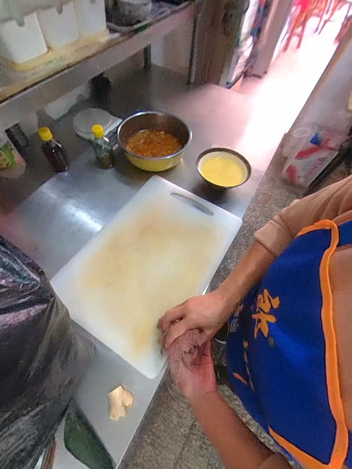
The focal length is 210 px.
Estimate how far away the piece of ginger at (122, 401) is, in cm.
41.3
